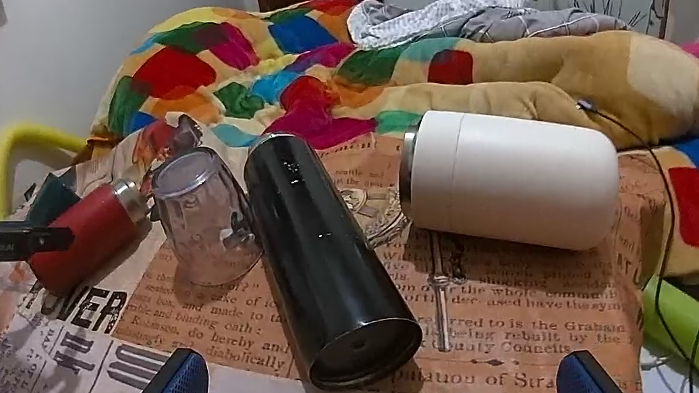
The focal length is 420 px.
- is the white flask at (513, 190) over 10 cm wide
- no
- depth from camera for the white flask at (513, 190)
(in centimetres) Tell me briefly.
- 24 cm from the camera.
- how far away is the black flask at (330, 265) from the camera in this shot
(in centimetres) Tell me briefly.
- About 22 cm.
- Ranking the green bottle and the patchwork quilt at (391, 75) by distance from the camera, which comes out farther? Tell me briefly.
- That's the patchwork quilt.
